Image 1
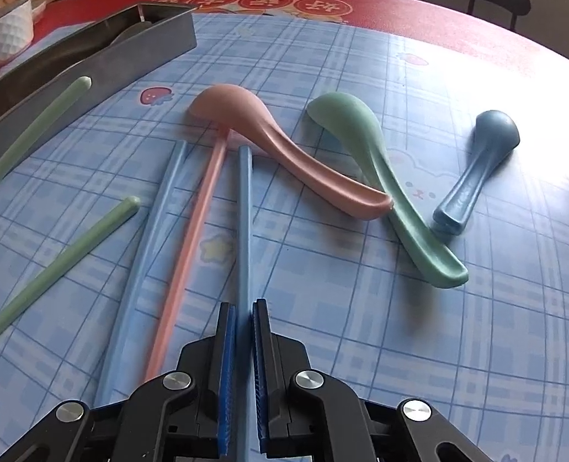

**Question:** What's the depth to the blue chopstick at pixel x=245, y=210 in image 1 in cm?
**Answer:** 15.6 cm

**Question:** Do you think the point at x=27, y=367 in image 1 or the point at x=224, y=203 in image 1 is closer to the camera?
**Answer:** the point at x=27, y=367 in image 1

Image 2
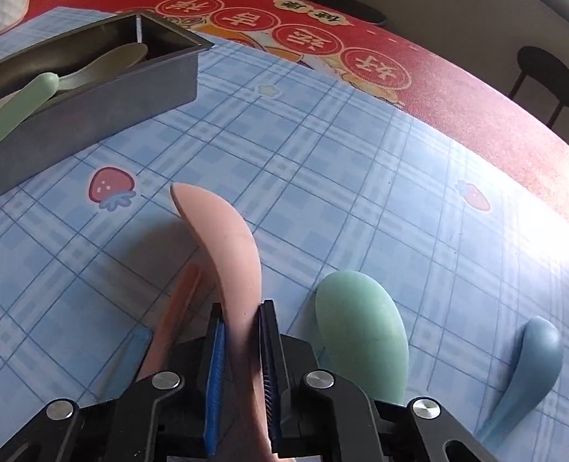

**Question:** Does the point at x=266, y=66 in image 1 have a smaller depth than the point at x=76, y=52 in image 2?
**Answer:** no

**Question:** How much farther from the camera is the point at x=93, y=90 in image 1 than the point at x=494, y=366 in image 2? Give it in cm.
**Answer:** 6.9 cm

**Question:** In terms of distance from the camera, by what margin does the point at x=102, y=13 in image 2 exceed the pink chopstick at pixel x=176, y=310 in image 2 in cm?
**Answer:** 16.1 cm

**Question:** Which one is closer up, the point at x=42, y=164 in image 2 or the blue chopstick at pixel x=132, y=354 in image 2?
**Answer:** the blue chopstick at pixel x=132, y=354 in image 2

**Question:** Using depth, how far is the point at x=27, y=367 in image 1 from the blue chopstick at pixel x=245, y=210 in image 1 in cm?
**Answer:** 12.4 cm

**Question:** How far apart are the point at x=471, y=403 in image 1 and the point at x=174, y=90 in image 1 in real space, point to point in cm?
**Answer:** 25.8 cm

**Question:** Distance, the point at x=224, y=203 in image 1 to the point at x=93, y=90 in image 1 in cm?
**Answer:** 15.0 cm

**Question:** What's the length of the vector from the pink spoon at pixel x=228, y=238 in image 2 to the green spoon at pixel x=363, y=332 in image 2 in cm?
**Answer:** 5.9 cm

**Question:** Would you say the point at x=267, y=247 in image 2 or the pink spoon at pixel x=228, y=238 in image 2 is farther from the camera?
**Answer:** the point at x=267, y=247 in image 2

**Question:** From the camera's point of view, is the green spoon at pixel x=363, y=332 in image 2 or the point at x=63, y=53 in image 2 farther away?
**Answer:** the point at x=63, y=53 in image 2

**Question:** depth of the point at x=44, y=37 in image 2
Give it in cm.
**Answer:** 24.1 cm

